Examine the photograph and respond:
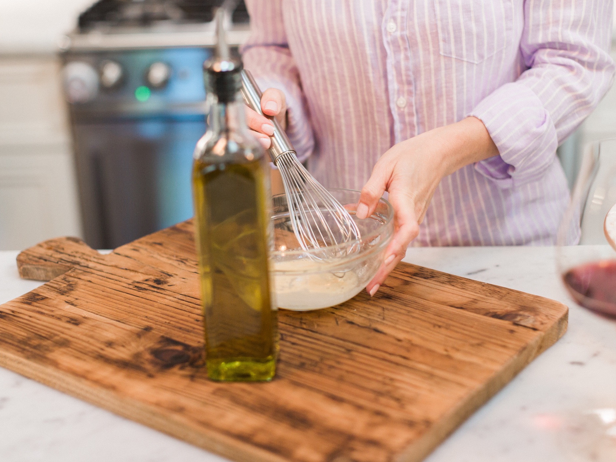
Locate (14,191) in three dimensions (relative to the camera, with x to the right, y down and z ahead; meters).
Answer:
(-0.73, -0.10, 1.69)

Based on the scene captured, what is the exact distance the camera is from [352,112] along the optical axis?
1.01m

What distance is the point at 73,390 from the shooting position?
596mm

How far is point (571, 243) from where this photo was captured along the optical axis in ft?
1.68

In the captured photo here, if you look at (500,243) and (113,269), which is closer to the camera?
(113,269)

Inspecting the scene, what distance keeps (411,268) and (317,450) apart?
0.33 metres

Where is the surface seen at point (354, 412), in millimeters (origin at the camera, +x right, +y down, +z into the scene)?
(36, 141, 524)

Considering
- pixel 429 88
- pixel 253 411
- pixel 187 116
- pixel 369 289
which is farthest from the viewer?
pixel 187 116

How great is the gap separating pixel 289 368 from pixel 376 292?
169 mm

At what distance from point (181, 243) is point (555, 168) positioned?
0.60 metres

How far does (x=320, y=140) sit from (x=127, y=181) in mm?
701

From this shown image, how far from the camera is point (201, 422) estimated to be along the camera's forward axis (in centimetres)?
52

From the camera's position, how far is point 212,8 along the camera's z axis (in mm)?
1630

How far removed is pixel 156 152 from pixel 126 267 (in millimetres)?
838

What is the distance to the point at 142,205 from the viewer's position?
65.3 inches

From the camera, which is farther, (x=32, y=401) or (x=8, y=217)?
(x=8, y=217)

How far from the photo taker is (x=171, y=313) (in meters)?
0.70

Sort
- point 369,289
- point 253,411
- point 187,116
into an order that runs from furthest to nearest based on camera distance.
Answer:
point 187,116 > point 369,289 > point 253,411

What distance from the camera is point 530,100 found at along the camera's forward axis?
85 cm

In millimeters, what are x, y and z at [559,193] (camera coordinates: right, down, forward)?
(401, -59, 1064)

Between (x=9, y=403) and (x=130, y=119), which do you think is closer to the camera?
(x=9, y=403)

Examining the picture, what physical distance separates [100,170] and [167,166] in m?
0.16

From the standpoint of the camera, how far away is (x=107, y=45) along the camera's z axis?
1.52m
